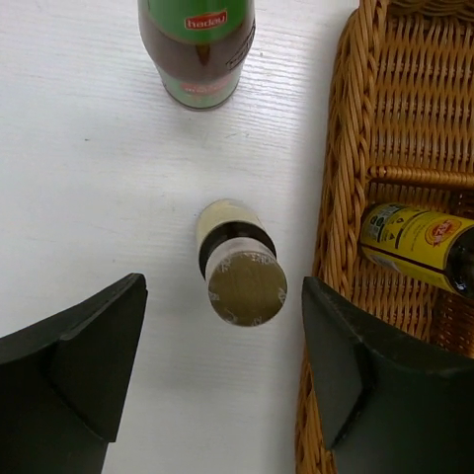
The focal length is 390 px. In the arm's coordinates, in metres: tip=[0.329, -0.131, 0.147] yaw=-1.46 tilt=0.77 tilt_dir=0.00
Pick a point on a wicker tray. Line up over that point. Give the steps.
Wicker tray: pixel (443, 114)
Spot straight below the gripper: (221, 284)
Offset right in the picture ≈ 0.167 m
Offset up in the picture ≈ 0.091 m
Picture right, in the arm's axes = (cos(yaw), sin(yaw)) = (cos(-1.46), sin(-1.46)) = (0.111, -0.994)
Picture up, in the arm's axes = (-sin(yaw), cos(yaw)) = (0.994, 0.111)
Move = offset right * picture right + offset up * picture up = 0.167 * (0.111, -0.994) + 0.091 * (0.994, 0.111) = (0.109, -0.156) m
Target = tip + move = (0.329, -0.131) + (0.109, -0.156) = (0.438, -0.287) m
Distance to move = sqrt(0.109^2 + (-0.156)^2) = 0.190 m
Lined up to begin with (within 0.02 m)? 0.190 >= 0.02, so no
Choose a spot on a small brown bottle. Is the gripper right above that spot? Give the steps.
Small brown bottle: pixel (472, 259)
Spot straight below the gripper: (221, 284)
Offset right in the picture ≈ 0.112 m
Offset up in the picture ≈ 0.006 m
Picture right, in the arm's axes = (cos(yaw), sin(yaw)) = (cos(-1.46), sin(-1.46)) = (0.111, -0.994)
Picture up, in the arm's axes = (-sin(yaw), cos(yaw)) = (0.994, 0.111)
Move = offset right * picture right + offset up * picture up = 0.112 * (0.111, -0.994) + 0.006 * (0.994, 0.111) = (0.018, -0.111) m
Target = tip + move = (0.329, -0.131) + (0.018, -0.111) = (0.347, -0.242) m
Distance to move = sqrt(0.018^2 + (-0.111)^2) = 0.112 m
Lined up (within 0.02 m)? 0.112 >= 0.02, so no
